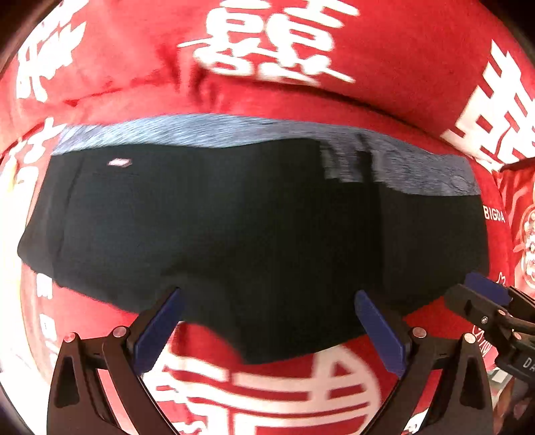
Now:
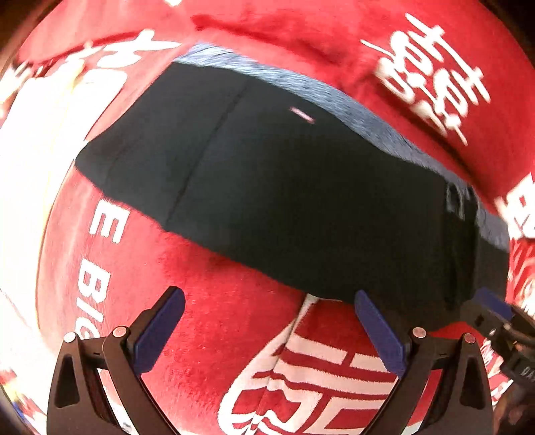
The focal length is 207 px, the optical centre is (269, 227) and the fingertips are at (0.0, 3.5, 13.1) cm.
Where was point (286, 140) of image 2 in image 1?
[108, 193]
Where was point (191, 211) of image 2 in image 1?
[66, 271]
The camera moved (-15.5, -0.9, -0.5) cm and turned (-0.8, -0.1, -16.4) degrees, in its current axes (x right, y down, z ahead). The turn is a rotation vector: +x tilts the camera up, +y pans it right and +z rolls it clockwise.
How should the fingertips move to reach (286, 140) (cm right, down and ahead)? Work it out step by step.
In image 1: (108, 193)
Lens distortion: too large to triangulate
Depth by eye ≈ 17.0 cm
Right of the camera ≈ 1.5 cm
Down from the camera ≈ -7.7 cm
From the fingertips = (right, down, depth) - fingertips = (1.5, -7.7, 17.0) - (0.0, 3.5, 13.1) = (1.5, -11.2, 3.9) cm
If I closed now, would that point be between the fingertips? no
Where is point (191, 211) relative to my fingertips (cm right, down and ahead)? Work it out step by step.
In image 1: (66, 271)
Lens distortion: too large to triangulate
Depth by eye ≈ 13.9 cm
Right of the camera ≈ -5.5 cm
Down from the camera ≈ -1.1 cm
From the fingertips = (right, down, depth) - fingertips = (-5.5, -1.1, 13.9) - (0.0, 3.5, 13.1) = (-5.5, -4.6, 0.8) cm
If I closed now, would that point be between the fingertips? no
